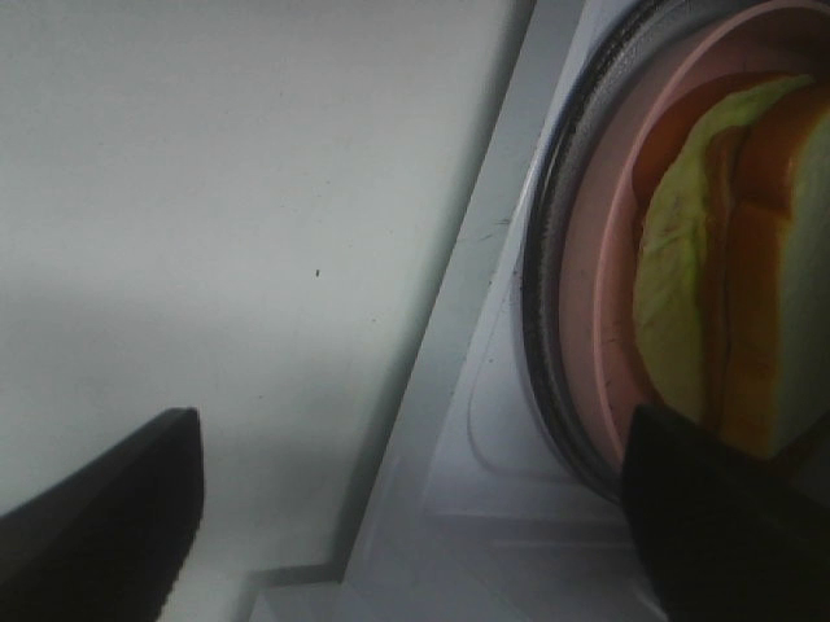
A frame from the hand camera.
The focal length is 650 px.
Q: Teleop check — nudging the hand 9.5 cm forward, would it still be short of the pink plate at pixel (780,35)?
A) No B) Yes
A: B
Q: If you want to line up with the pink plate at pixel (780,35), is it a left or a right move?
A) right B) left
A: A
